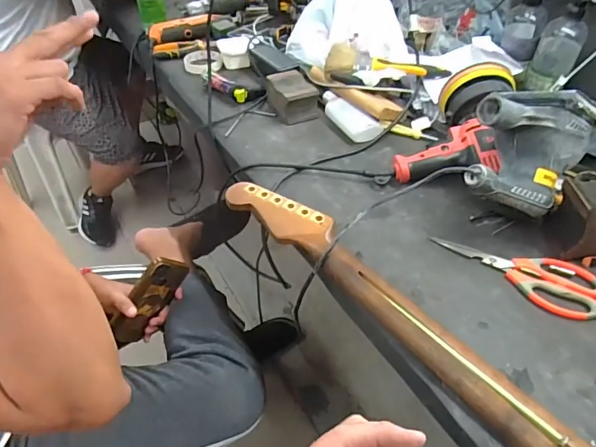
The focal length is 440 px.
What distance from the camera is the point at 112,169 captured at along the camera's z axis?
1.494m

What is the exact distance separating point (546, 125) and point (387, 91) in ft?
1.196

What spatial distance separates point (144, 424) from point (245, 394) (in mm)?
142

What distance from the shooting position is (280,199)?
638 millimetres

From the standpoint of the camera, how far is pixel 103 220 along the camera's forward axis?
1618mm

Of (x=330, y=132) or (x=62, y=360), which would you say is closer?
(x=62, y=360)

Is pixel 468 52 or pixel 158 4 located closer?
pixel 468 52

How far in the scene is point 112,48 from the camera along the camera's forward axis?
142.7 cm

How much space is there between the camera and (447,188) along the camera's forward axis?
68.6cm

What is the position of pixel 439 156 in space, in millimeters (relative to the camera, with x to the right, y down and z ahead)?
(217, -103, 680)

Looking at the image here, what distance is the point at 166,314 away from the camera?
778 millimetres

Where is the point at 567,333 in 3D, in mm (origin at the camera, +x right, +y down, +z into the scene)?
(299, 122, 493)

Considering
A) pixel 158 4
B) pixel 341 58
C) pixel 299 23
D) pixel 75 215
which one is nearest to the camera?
pixel 341 58

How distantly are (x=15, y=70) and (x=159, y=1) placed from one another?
89.8 cm

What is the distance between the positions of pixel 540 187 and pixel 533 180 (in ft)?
0.040

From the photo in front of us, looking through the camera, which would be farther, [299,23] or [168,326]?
[299,23]

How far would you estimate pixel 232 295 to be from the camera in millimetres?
1486

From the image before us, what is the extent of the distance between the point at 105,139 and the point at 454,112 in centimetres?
103.4

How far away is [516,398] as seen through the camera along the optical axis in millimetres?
423

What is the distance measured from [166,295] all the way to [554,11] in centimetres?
82.6

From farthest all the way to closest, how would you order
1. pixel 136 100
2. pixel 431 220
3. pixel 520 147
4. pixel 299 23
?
pixel 136 100
pixel 299 23
pixel 431 220
pixel 520 147

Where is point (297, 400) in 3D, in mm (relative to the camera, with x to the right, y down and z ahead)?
(-1, 478, 1192)

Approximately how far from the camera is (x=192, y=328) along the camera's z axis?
2.364ft
